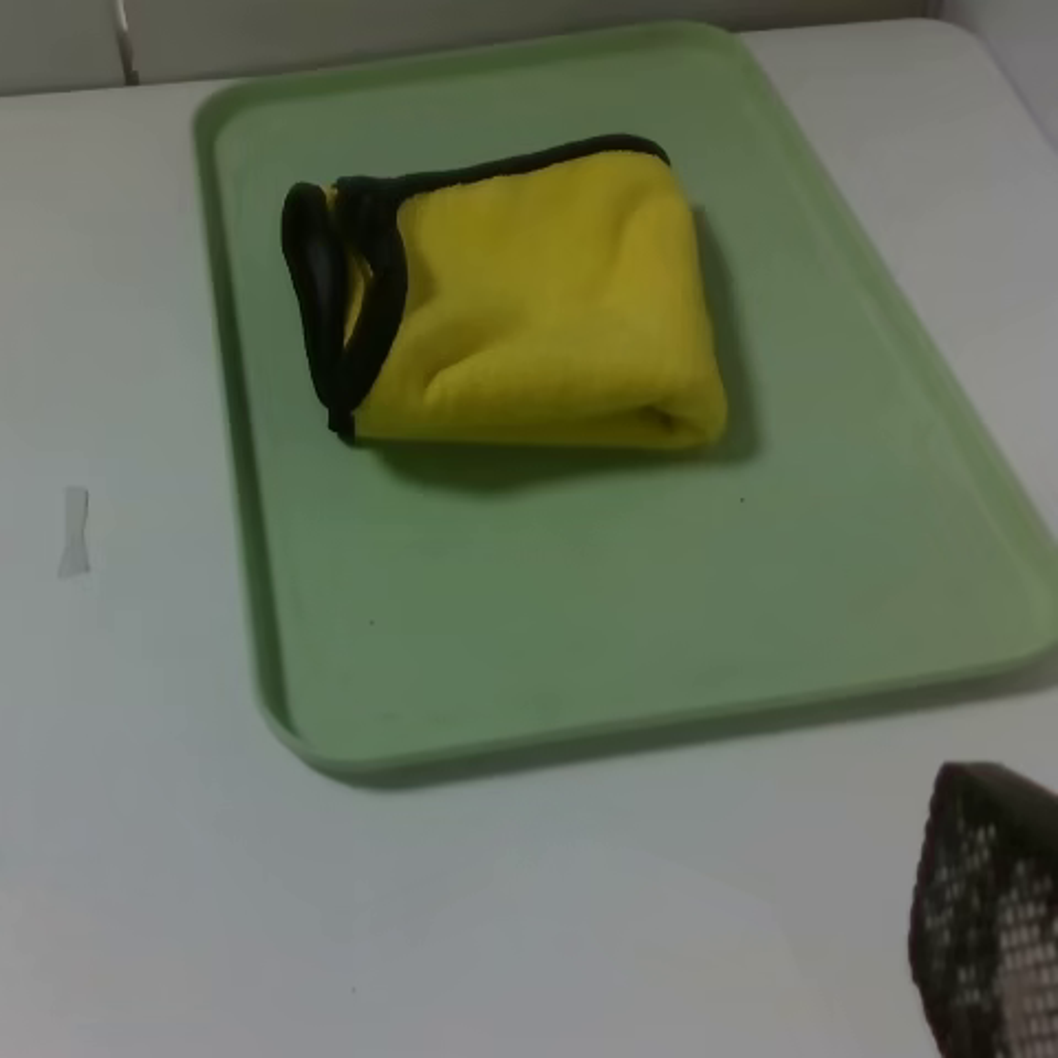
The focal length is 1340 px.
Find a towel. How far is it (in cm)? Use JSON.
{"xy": [530, 298], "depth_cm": 49.2}
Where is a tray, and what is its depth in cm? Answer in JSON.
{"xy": [576, 594], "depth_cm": 46.0}
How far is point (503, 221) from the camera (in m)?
0.521
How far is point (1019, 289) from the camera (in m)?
0.551
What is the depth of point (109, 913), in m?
0.394
